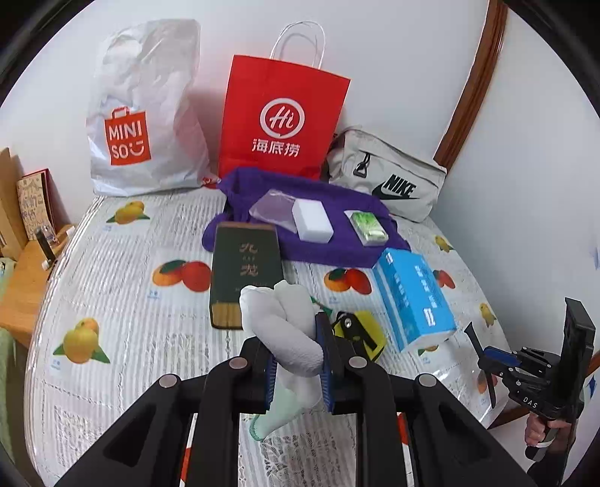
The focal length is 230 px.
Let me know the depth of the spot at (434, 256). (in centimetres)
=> 48.8 cm
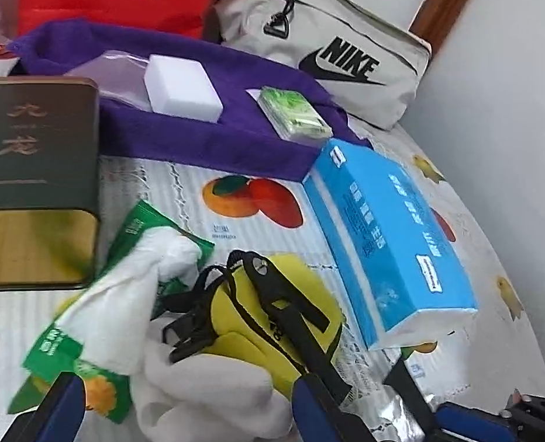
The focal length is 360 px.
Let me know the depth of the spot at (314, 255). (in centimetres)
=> 26.6 cm
